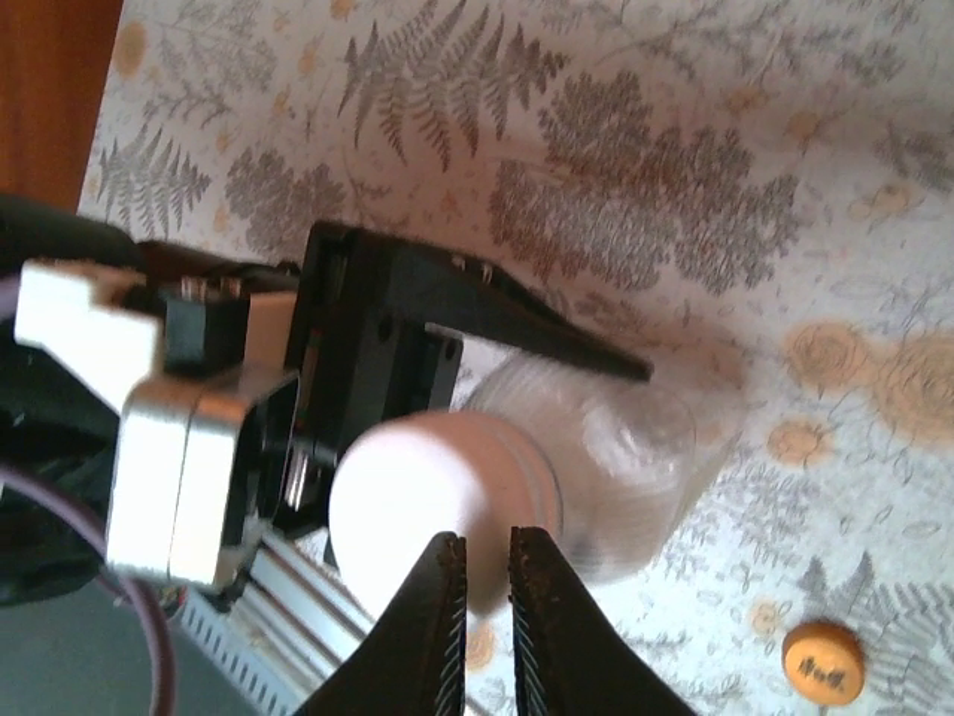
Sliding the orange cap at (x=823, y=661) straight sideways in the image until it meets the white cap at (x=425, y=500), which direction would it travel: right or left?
Left.

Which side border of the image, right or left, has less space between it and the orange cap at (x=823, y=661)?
Right.

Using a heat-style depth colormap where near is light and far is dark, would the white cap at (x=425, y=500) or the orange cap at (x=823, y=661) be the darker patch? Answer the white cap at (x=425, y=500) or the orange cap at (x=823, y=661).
The orange cap.

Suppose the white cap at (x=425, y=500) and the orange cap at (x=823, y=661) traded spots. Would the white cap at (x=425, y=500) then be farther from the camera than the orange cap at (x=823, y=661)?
Yes.

